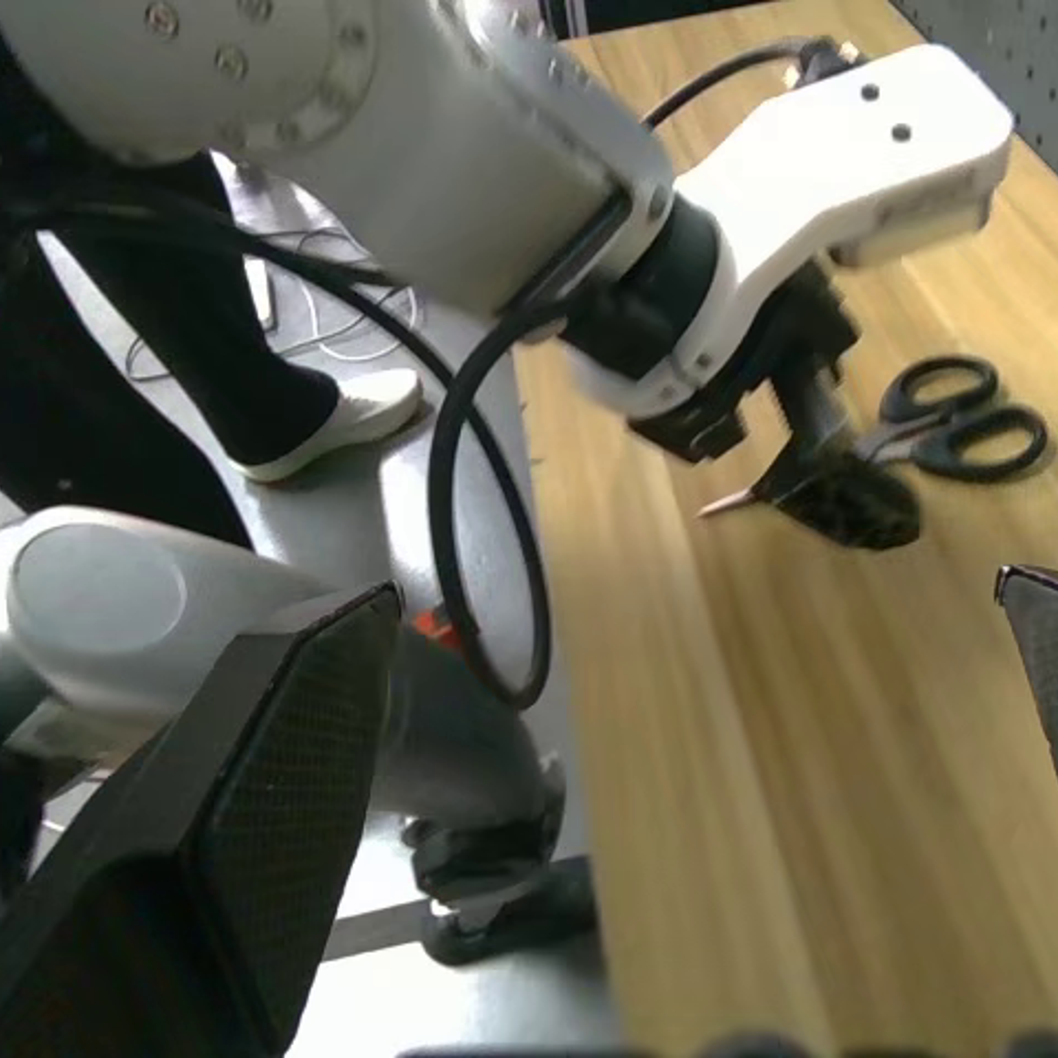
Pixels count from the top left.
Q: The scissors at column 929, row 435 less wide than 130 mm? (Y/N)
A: Y.
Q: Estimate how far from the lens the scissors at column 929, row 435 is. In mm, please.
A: 333 mm.
